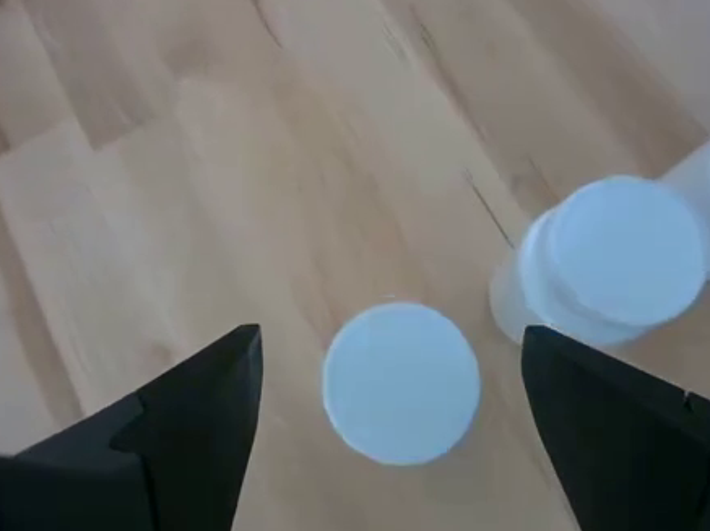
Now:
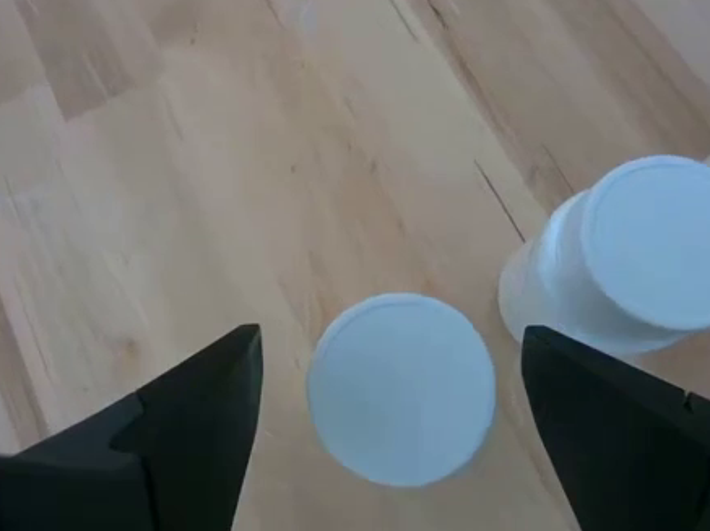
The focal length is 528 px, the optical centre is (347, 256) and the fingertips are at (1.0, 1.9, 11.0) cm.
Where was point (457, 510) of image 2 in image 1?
[456, 487]
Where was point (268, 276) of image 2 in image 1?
[280, 286]
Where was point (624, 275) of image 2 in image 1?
[588, 281]
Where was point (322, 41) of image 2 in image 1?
[321, 67]
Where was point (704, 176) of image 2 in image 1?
[650, 196]
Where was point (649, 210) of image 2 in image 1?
[606, 224]
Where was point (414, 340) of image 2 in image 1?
[409, 343]
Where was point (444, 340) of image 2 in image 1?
[436, 344]
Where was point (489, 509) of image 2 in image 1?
[485, 485]
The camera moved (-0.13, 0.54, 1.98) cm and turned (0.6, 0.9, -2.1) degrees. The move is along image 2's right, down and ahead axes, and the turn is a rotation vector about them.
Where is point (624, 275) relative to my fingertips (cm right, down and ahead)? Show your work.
In image 1: (588, 281)
Lens distortion: small
With the camera's turn undone = (588, 281) rotated by (-0.6, -0.9, 2.1) degrees = (577, 295)
Shift in x = 577 - 624 = -47 px
Pixels from centre = 577 - 347 = 230 px
Depth = (focal length * move right - pixels from centre * move ahead) / shift = (528 * (-0.13) - 230 * 1.98) / (-47) = (-68.64 - 455.4) / (-47) = -524.04 / (-47) = 11.1 cm
Right of the camera = (x - centre x) * depth / focal length = (624 - 347) * 11.1 / 528 = 5.8 cm
Down from the camera = (y - centre y) * depth / focal length = (275 - 256) * 11.1 / 528 = 0.4 cm
From the fingertips = (right, down, depth) - fingertips = (5.8, 0.4, 11.1) - (1.0, 1.9, 11.0) = (4.8, -1.5, 0.1) cm
Between the fingers? maybe
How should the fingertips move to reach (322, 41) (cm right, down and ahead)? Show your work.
In image 1: (321, 67)
Lens distortion: small
With the camera's turn undone = (321, 67) rotated by (-0.6, -0.9, 2.1) degrees = (320, 72)
Shift in y = 72 - 41 = 31 px
Pixels from centre = 72 - 256 = -184 px
Depth = (focal length * move down - pixels from centre * move ahead) / shift = (528 * 0.54 - (-184) * 1.98) / 31 = (285.12 - (-364.32)) / 31 = 649.44 / 31 = 20.9 cm
Right of the camera = (x - centre x) * depth / focal length = (322 - 347) * 20.9 / 528 = -1.0 cm
Down from the camera = (y - centre y) * depth / focal length = (41 - 256) * 20.9 / 528 = -8.5 cm
From the fingertips = (right, down, depth) - fingertips = (-1.0, -8.5, 20.9) - (1.0, 1.9, 11.0) = (-2.0, -10.4, 9.9) cm
Between the fingers? no
